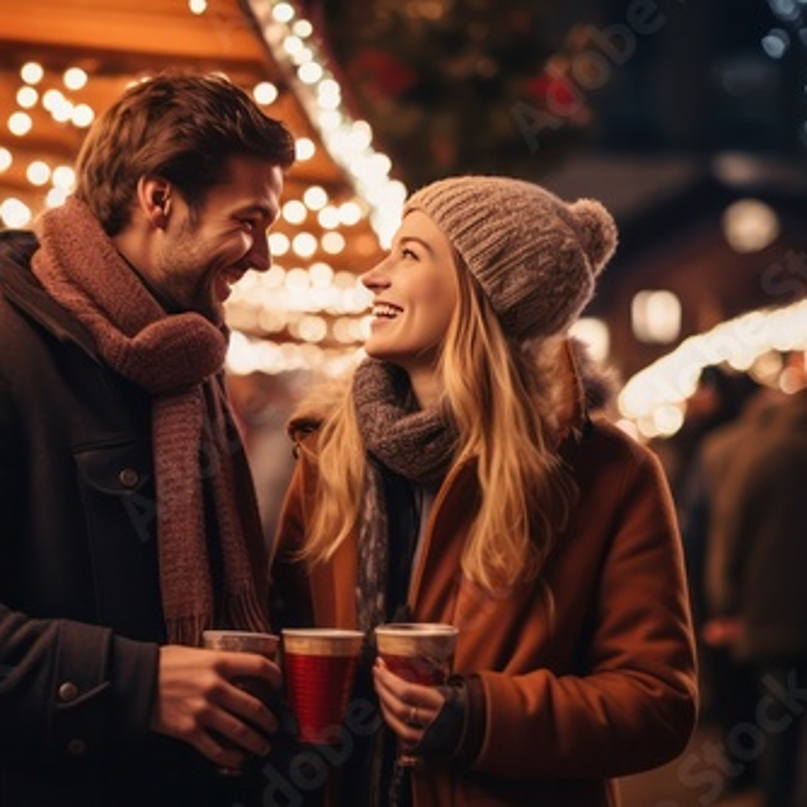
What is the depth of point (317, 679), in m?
3.30
